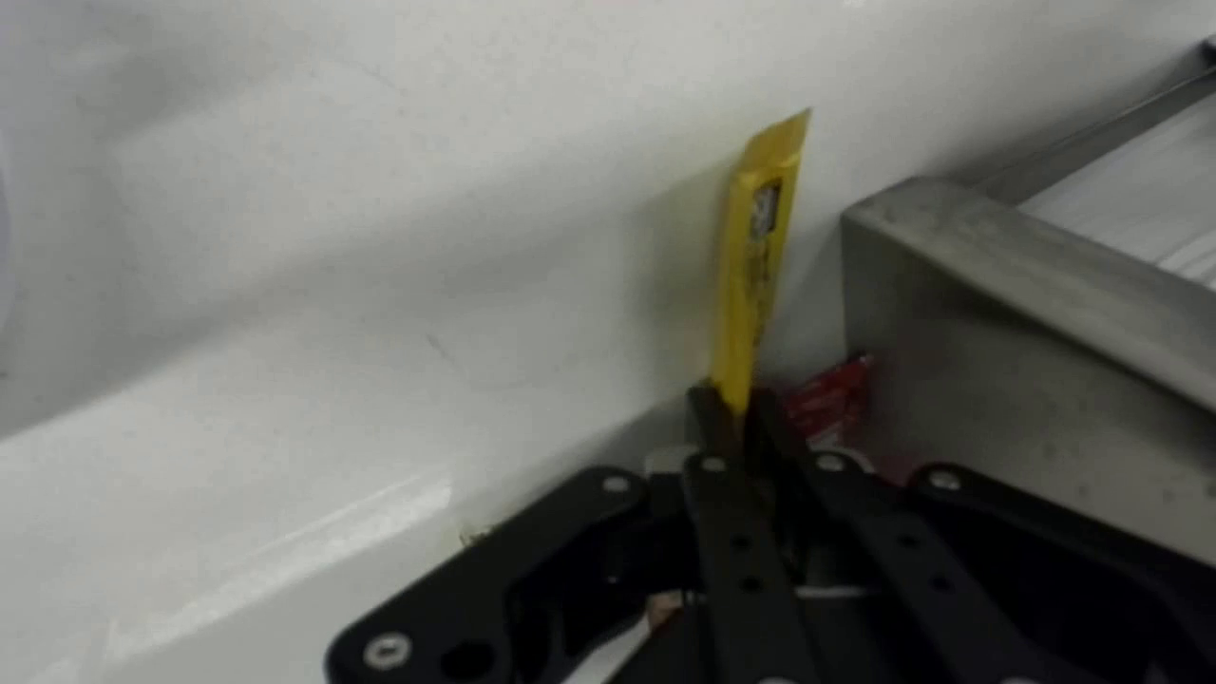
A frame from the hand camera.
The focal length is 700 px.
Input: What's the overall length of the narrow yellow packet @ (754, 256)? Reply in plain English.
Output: My estimate is 61 millimeters.
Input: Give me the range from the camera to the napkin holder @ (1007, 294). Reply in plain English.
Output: Maybe 133 millimeters.
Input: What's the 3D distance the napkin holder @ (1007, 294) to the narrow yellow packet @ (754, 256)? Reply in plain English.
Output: Around 49 millimeters, point to point.
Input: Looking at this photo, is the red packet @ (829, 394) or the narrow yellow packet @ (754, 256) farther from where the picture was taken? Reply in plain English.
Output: The red packet is the more distant one.
